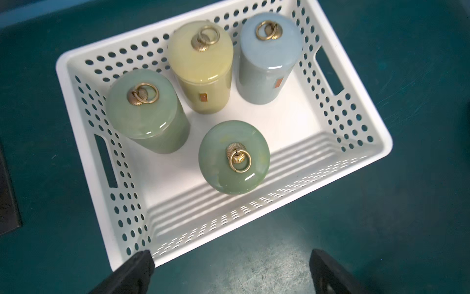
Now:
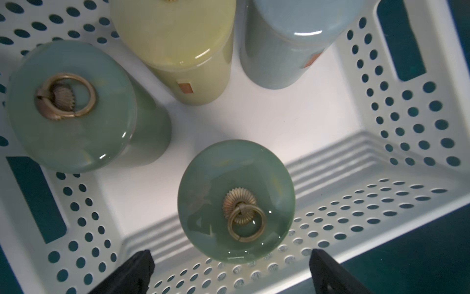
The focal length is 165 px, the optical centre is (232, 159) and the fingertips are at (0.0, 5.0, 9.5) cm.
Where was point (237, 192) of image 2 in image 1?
[235, 144]
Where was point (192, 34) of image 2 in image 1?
[209, 67]
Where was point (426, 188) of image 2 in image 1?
[359, 158]
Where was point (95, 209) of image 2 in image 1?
[132, 181]
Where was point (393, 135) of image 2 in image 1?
[338, 130]
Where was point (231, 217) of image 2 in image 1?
[231, 157]
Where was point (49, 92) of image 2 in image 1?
[137, 90]
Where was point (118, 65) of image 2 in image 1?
[169, 82]
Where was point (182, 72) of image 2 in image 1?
[201, 86]
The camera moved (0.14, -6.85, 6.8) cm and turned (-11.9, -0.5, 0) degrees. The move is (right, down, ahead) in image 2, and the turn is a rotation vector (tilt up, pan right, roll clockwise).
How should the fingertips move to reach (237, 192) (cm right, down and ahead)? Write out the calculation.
Same point in image 1: (235, 144)
Lens distortion: small
Corrected for the turn = (235, 144) rotated by (11.9, 0.5, 0) degrees = (237, 108)
Shift in y = 108 - 192 = -84 px
Pixels from centre = 108 - 159 = -51 px
Depth = (focal length × move down - pixels from centre × move ahead) / shift = (165 × (-6.85) - (-51) × 6.8) / (-84) = (-1130.25 - (-346.8)) / (-84) = -783.45 / (-84) = 9.3 cm
Right of the camera ≈ 0.3 cm
Down from the camera ≈ 1.7 cm
From the fingertips = (right, down, depth) - fingertips = (0.3, 1.7, 9.3) - (0.0, 5.0, 9.5) = (0.3, -3.3, -0.2) cm
Between the fingers? no
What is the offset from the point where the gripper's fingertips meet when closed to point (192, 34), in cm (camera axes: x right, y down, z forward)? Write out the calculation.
Same point in image 1: (209, 67)
Lens distortion: small, but non-square pixels can throw off triangulation
Estimated depth ≈ 9.8 cm
Right of the camera ≈ -2.3 cm
Down from the camera ≈ -7.0 cm
From the fingertips = (right, down, depth) - fingertips = (-2.3, -7.0, 9.8) - (0.0, 5.0, 9.5) = (-2.3, -12.0, 0.3) cm
Between the fingers? no
